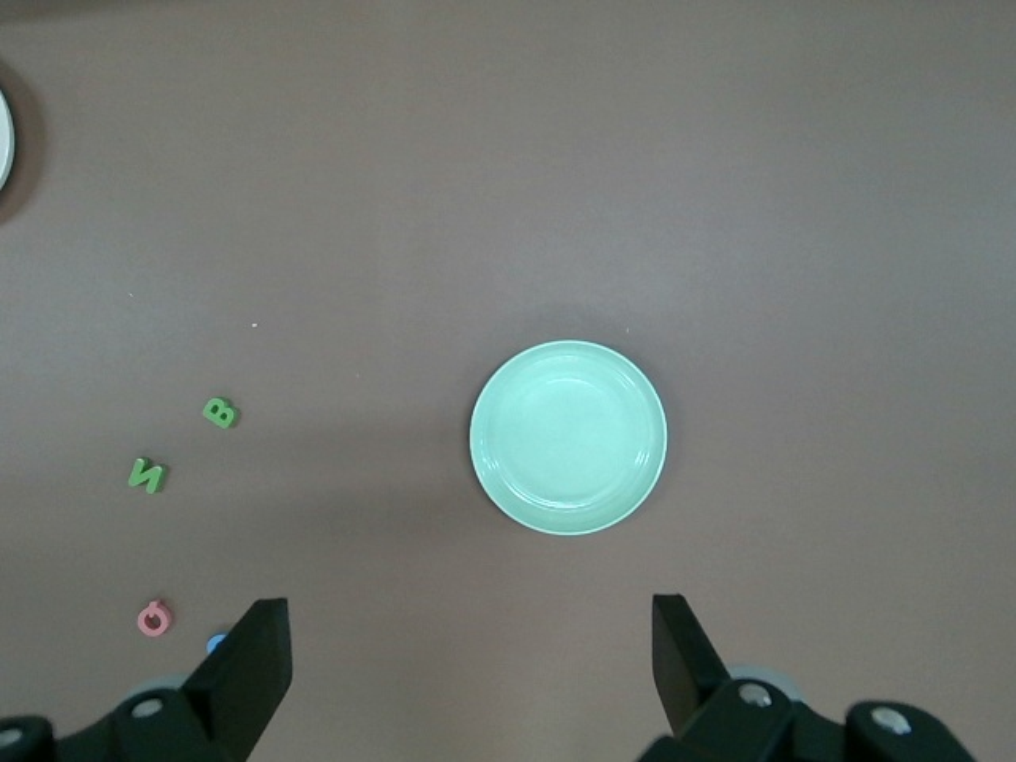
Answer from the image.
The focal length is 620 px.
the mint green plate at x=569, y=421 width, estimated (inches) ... 8
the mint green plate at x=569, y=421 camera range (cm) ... 64
